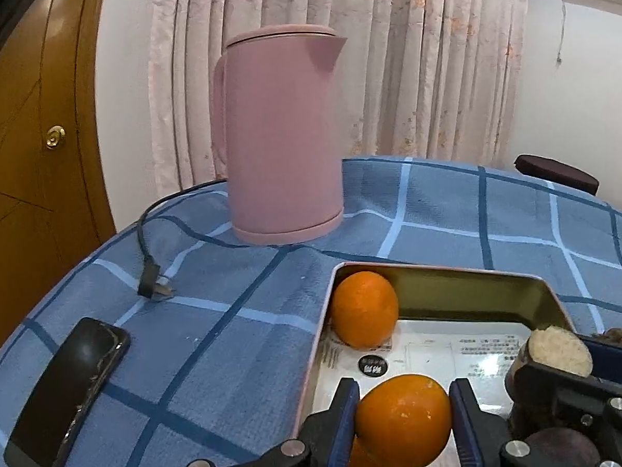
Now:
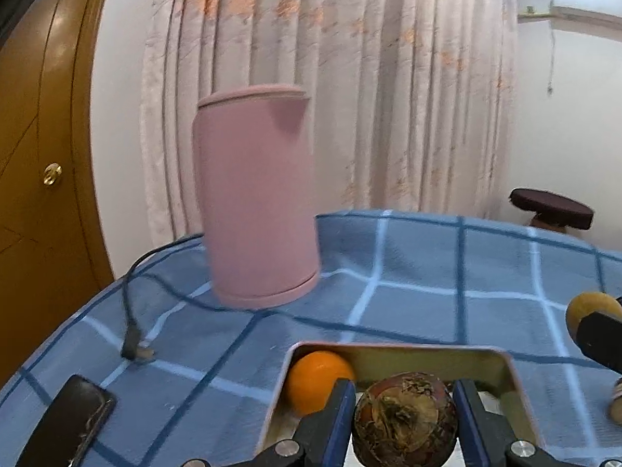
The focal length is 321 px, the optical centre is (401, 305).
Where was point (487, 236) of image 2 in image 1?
[508, 185]
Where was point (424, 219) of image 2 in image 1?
[447, 166]
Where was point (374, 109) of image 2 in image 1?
[383, 70]
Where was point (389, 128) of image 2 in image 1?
[398, 89]
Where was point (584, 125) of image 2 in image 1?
[592, 97]
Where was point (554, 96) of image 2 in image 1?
[562, 68]
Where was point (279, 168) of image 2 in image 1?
[312, 103]
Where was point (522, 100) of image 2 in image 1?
[530, 69]
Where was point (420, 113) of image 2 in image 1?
[429, 75]
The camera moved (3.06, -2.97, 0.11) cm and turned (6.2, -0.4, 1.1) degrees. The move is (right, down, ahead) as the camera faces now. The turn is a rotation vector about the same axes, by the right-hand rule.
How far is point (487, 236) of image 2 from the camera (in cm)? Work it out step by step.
Same point in image 1: (508, 185)
Lens distortion: too large to triangulate
Depth by eye ≈ 41.1 cm
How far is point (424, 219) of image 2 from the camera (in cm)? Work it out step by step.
Same point in image 1: (447, 166)
Lens distortion: too large to triangulate
Depth by eye ≈ 42.3 cm
